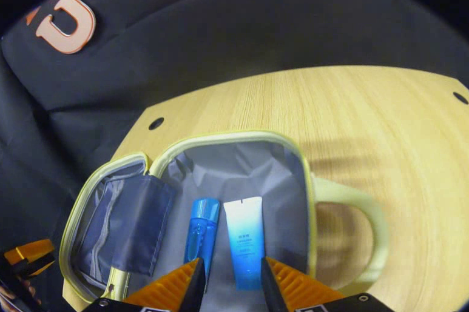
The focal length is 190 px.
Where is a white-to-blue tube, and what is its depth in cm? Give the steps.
Location: (244, 240)
Endpoints: (229, 244), (264, 242)
Span in the image = sqrt((264 - 229)**2 + (244 - 242)**2) = 35 px
Physical span ~ 3.8 cm
Depth = focal length * physical span / span in the image = 190 * 3.8 / 35 = 20.6 cm
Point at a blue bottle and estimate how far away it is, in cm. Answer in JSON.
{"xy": [201, 237], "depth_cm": 21.7}
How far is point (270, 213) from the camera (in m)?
0.216
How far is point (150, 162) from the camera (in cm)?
27.5
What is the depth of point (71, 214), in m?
0.279
